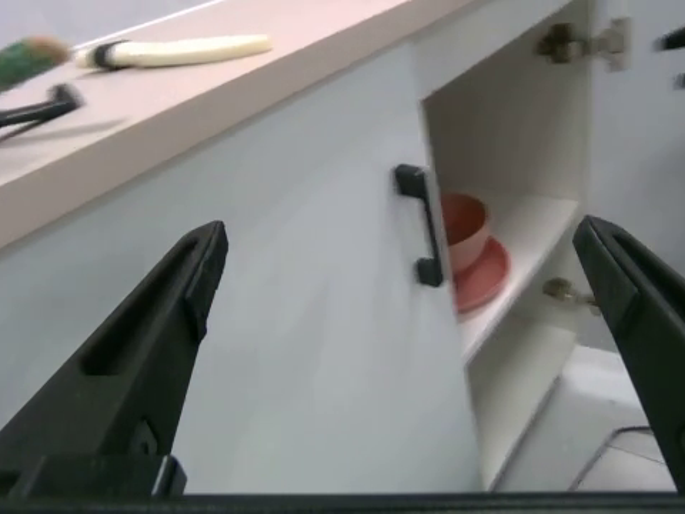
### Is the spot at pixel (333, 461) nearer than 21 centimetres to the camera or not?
Nope.

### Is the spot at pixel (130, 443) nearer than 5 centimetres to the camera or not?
Nope.

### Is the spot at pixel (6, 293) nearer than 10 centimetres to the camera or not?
Nope.

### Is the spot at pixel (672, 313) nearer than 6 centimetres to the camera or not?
Nope.

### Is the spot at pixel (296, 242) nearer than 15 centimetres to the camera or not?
Nope.

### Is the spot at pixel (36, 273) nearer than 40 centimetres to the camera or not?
Yep.

